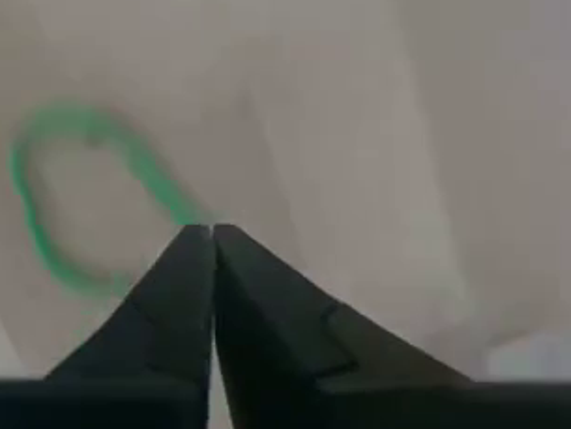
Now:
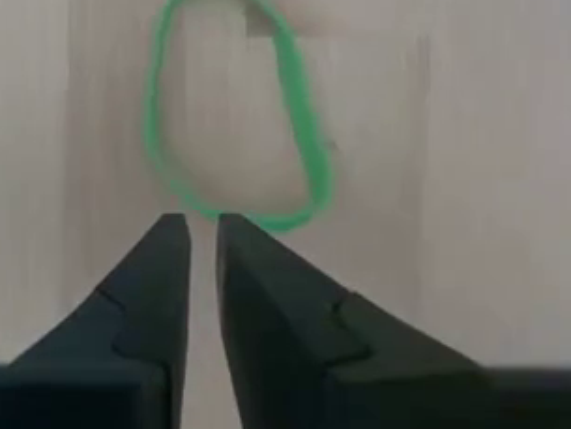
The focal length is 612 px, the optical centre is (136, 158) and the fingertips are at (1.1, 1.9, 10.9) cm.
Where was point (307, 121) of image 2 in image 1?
[178, 197]
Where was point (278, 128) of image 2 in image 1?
[153, 213]
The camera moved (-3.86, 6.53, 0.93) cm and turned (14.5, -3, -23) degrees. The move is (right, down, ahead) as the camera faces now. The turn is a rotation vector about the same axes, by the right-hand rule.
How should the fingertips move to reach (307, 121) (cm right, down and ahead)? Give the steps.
Same point in image 1: (178, 197)
Lens distortion: small
Without the rotation = (178, 197) rotated by (-14.5, 3, 23) degrees = (161, 376)
Parallax in y = 376 - 121 = 255 px
Pixels from centre = 376 - 158 = 218 px
Depth = (focal length * move down - pixels from centre * move ahead) / parallax = (612 * 6.53 - 218 * 0.93) / 255 = (3996.36 - 202.74) / 255 = 3793.62 / 255 = 14.9 cm
Right of the camera = (x - centre x) * depth / focal length = (307 - 136) * 14.9 / 612 = 4.2 cm
Down from the camera = (y - centre y) * depth / focal length = (121 - 158) * 14.9 / 612 = -0.9 cm
From the fingertips = (right, down, depth) - fingertips = (4.2, -0.9, 14.9) - (1.1, 1.9, 10.9) = (3.1, -2.8, 4.0) cm
Would closing now pinch that exact spot? no
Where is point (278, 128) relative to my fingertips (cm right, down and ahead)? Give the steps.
Same point in image 1: (153, 213)
Lens distortion: small
Without the rotation = (153, 213) rotated by (-14.5, 3, 23) degrees = (130, 381)
Parallax in y = 381 - 128 = 253 px
Pixels from centre = 381 - 158 = 223 px
Depth = (focal length * move down - pixels from centre * move ahead) / parallax = (612 * 6.53 - 223 * 0.93) / 253 = (3996.36 - 207.39) / 253 = 3788.97 / 253 = 15.0 cm
Right of the camera = (x - centre x) * depth / focal length = (278 - 136) * 15.0 / 612 = 3.5 cm
Down from the camera = (y - centre y) * depth / focal length = (128 - 158) * 15.0 / 612 = -0.7 cm
From the fingertips = (right, down, depth) - fingertips = (3.5, -0.7, 15.0) - (1.1, 1.9, 10.9) = (2.4, -2.6, 4.1) cm
Would closing now pinch that exact spot? no
